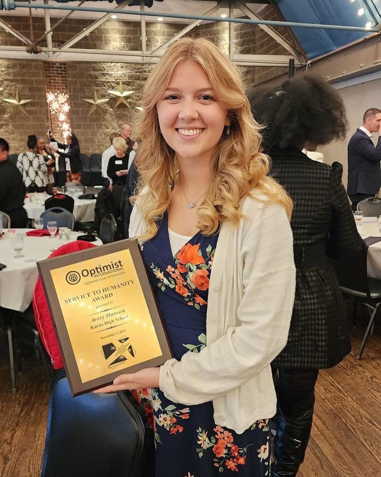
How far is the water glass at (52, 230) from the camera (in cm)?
351.8
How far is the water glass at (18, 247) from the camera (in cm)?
299.2
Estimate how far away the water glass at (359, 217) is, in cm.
389.0
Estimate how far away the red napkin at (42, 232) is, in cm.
370.5
